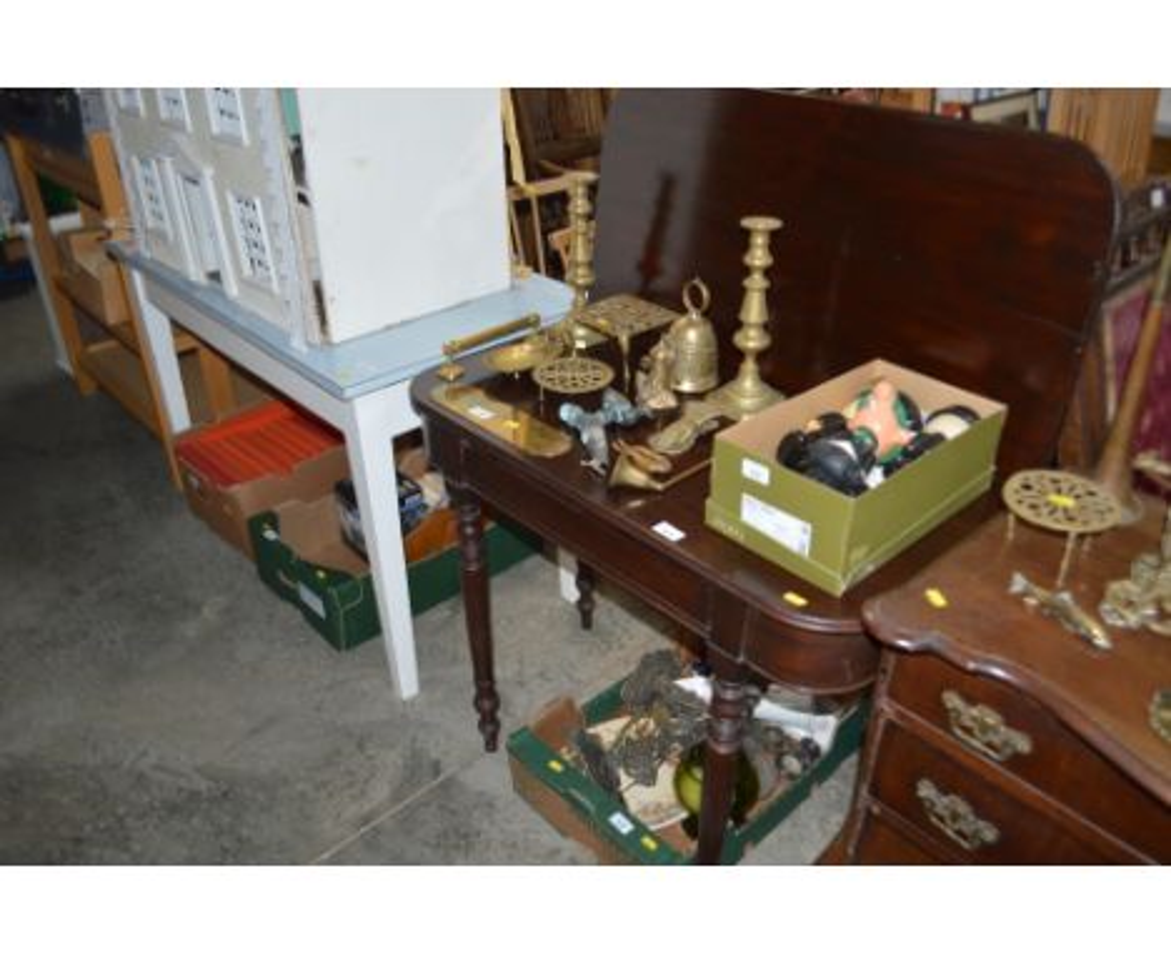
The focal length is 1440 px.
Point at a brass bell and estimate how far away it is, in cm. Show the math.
Position in the image: (694, 344)
Edges: (694, 394), (696, 279)
Apparent size = sqrt((696 - 694)^2 + (394 - 279)^2) = 115 px
Real size: about 14.9 cm
Depth = focal length * real size / apparent size = 1440 * 14.9 / 115 = 186.6 cm
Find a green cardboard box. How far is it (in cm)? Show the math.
Position in the image: (611, 814)
Edges: (514, 782), (804, 799)
Apparent size = sqrt((804 - 514)^2 + (799 - 782)^2) = 290 px
Real size: about 41.7 cm
Depth = focal length * real size / apparent size = 1440 * 41.7 / 290 = 207.1 cm
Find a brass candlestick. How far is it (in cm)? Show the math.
Position in the image: (751, 326)
Edges: (744, 416), (761, 216)
Apparent size = sqrt((761 - 744)^2 + (416 - 216)^2) = 201 px
Real size: about 25.4 cm
Depth = focal length * real size / apparent size = 1440 * 25.4 / 201 = 182.0 cm
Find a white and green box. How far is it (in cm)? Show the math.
Position in the image: (831, 514)
Edges: (706, 519), (997, 444)
Apparent size = sqrt((997 - 706)^2 + (519 - 444)^2) = 301 px
Real size: about 32.6 cm
Depth = focal length * real size / apparent size = 1440 * 32.6 / 301 = 156.0 cm
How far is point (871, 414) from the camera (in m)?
1.641
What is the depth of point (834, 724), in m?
2.157
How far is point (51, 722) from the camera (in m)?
2.386
